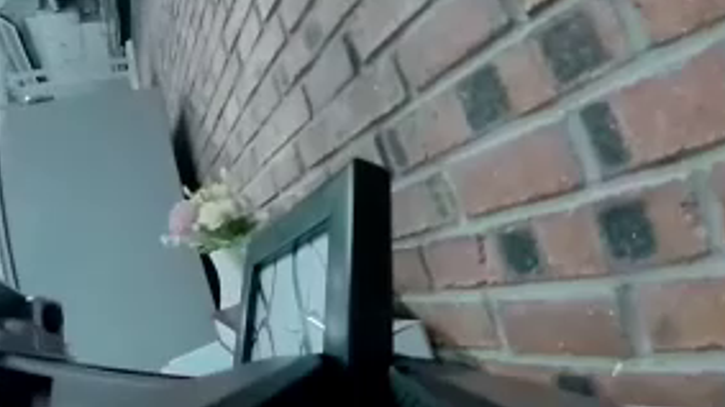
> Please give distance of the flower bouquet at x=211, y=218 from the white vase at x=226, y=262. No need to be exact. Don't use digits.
Nine centimetres
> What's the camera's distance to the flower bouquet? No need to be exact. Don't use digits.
Fifty-nine centimetres
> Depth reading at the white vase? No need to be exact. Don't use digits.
Sixty-three centimetres
